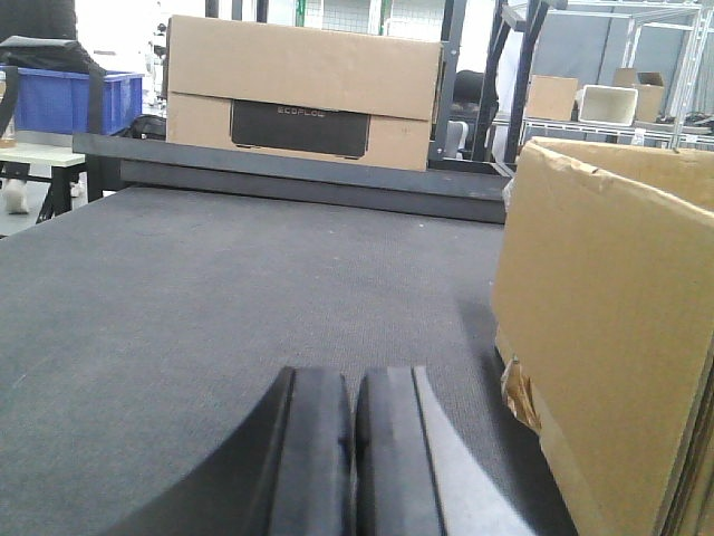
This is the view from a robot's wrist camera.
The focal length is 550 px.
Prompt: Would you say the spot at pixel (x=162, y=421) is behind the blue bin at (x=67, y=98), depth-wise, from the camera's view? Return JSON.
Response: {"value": false}

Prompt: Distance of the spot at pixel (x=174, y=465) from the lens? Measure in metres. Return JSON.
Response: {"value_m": 0.342}

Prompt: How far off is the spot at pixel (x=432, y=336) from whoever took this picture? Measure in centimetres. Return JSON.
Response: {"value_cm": 55.0}

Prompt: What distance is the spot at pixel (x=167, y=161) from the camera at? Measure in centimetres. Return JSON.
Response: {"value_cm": 103.3}

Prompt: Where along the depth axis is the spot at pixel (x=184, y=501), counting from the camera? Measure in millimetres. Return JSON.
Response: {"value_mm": 67}

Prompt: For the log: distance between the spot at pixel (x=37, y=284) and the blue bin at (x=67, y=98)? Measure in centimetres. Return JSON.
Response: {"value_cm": 108.8}

